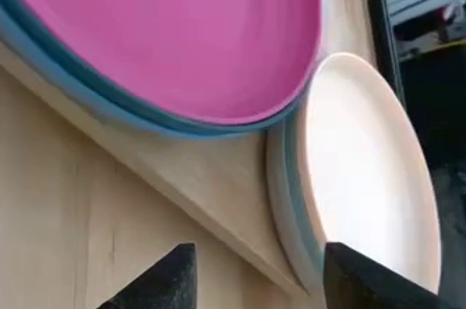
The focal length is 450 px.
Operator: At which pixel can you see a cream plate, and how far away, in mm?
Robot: 373,187, 329 millimeters
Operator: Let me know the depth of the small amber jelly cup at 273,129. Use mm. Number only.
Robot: can't see any small amber jelly cup
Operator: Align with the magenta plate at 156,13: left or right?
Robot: left
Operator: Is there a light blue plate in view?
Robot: yes
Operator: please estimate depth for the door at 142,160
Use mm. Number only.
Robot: not found
